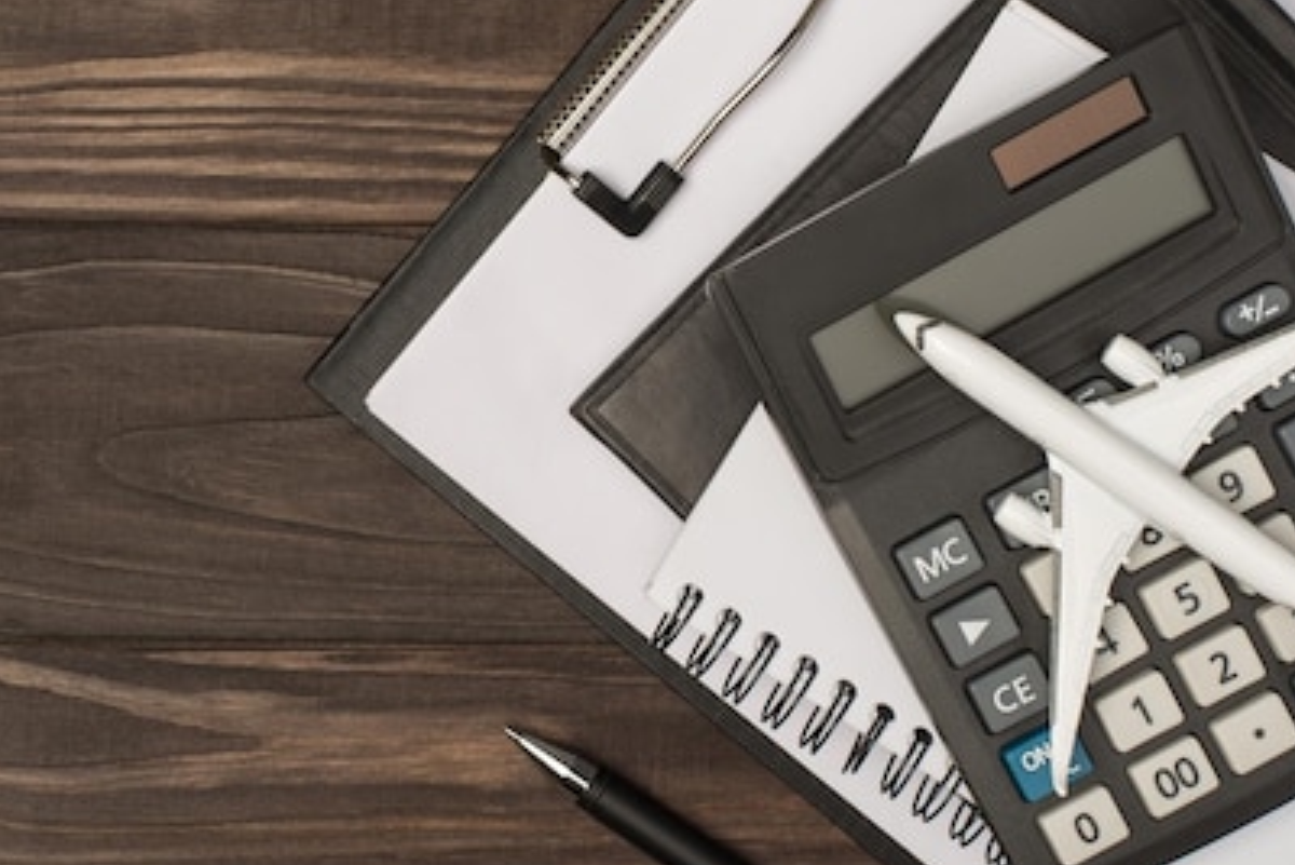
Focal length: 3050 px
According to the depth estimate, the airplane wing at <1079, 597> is 68.5 cm from the camera.
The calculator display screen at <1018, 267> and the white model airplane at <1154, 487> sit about 5.8 cm from each other.
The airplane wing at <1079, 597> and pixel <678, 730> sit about 11.0 cm from each other.
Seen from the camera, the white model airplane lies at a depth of 67.5 cm.
